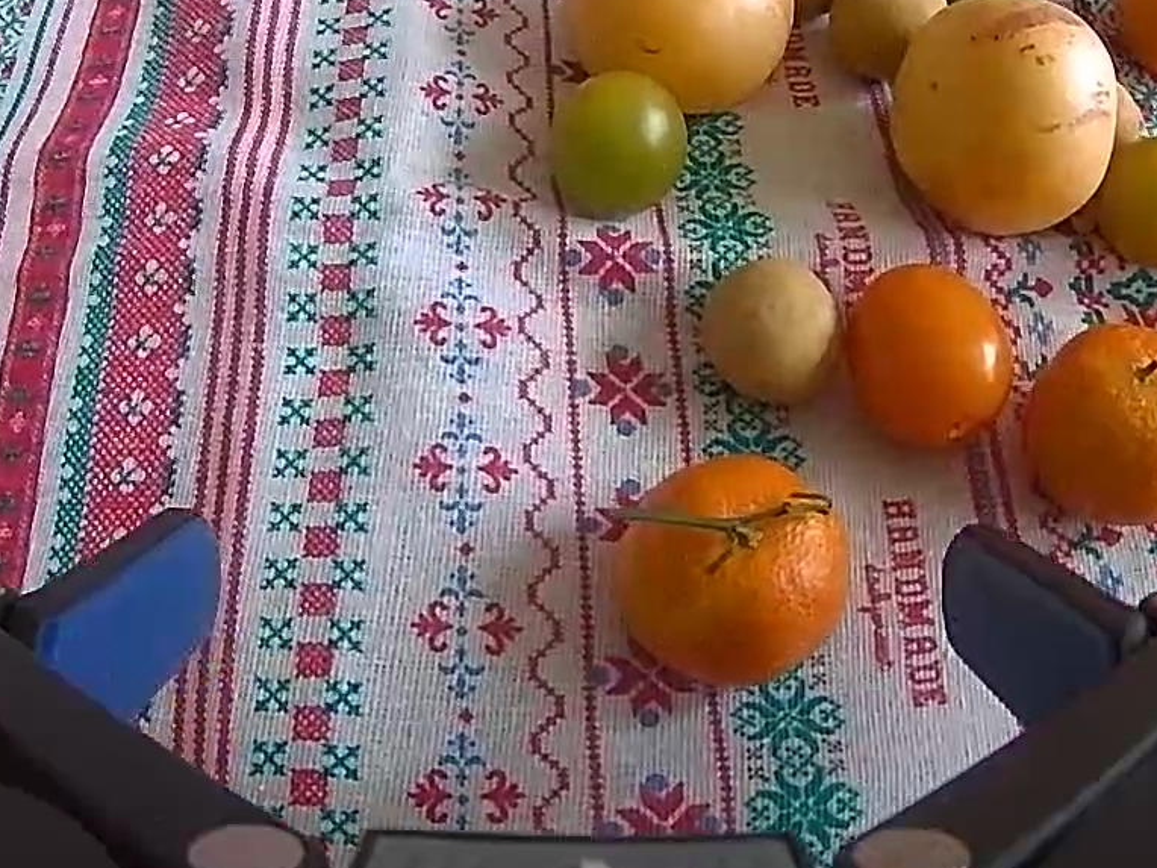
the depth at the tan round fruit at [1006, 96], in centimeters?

20.3 centimeters

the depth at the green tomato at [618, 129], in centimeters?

22.1 centimeters

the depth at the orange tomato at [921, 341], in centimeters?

19.5 centimeters

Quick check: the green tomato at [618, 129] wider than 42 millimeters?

no

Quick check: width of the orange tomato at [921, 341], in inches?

1.2 inches

